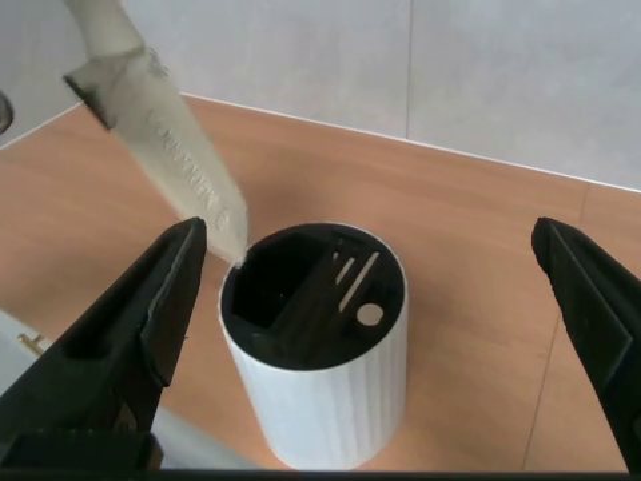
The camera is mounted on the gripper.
Is the surface at x=158, y=267 further back in the scene than the surface at x=239, y=396?
Answer:
no
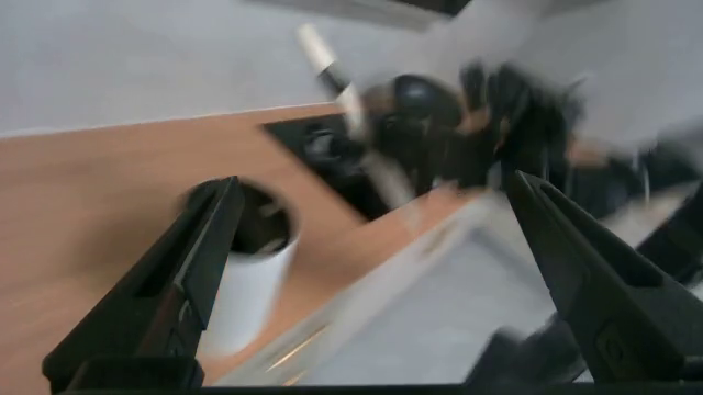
Is the surface at x=17, y=193 further back in the scene than the holder @ x=247, y=273?
Answer:
yes
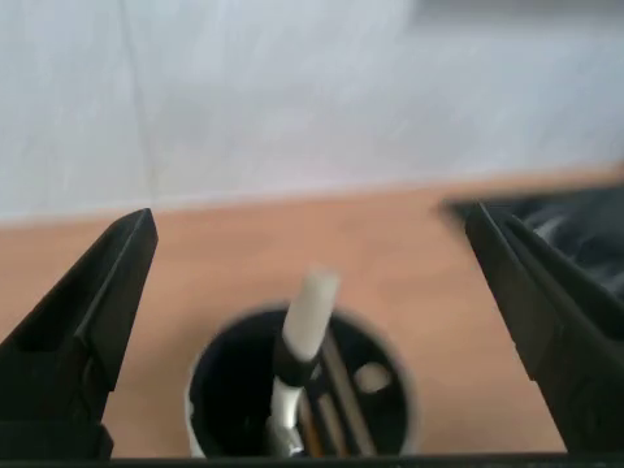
Is the surface at x=126, y=429 further back in the scene than the surface at x=277, y=427?
Answer:
yes
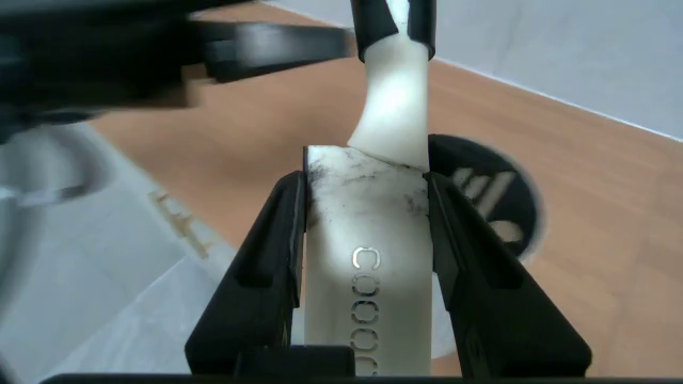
Is the utensil @ x=367, y=245 further back in the scene than the surface at x=114, y=189?
Answer:
no
